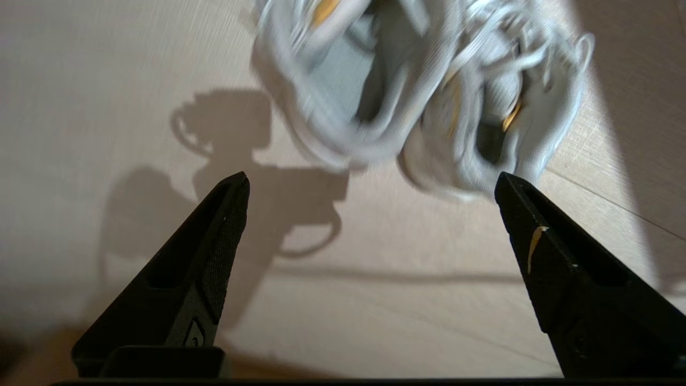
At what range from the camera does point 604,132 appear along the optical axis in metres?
0.35

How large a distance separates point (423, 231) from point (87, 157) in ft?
1.14

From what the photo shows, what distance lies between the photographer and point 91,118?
1.076 feet

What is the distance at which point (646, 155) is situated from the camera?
0.36m

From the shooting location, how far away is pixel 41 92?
31.6 centimetres

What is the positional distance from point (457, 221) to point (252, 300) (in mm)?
240

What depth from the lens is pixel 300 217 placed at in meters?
0.36

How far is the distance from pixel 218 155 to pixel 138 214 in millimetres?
107

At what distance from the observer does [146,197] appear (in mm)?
355

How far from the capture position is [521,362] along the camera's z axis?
0.42m

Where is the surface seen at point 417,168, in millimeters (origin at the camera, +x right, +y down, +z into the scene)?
(73, -26, 349)

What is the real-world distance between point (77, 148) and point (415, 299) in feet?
1.25

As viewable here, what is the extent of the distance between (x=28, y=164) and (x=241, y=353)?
291mm

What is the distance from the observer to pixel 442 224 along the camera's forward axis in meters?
0.37

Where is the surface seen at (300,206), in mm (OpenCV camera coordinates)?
(-47, 13, 361)

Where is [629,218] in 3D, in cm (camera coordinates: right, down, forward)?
(31.0, 2.7, 37.4)

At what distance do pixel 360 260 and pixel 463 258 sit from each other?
0.371 ft

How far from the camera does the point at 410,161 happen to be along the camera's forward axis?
1.137ft
